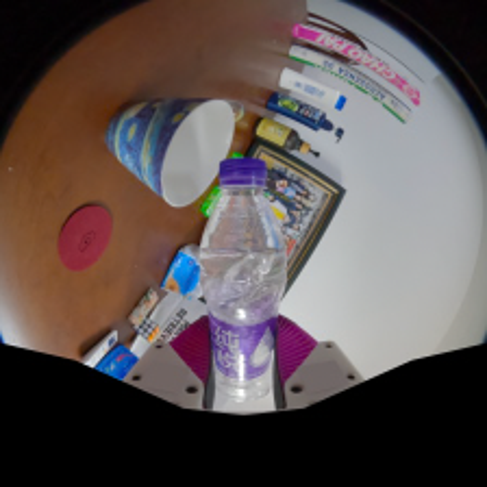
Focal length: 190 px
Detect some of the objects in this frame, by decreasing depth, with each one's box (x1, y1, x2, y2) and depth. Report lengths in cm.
1. framed group photo: [246, 137, 346, 291]; 58.8 cm
2. blue and white packet: [161, 244, 202, 300]; 49.6 cm
3. bright green object: [200, 187, 222, 217]; 47.6 cm
4. dark blue pump bottle: [265, 91, 333, 130]; 42.1 cm
5. blue and white packet: [96, 344, 139, 380]; 31.7 cm

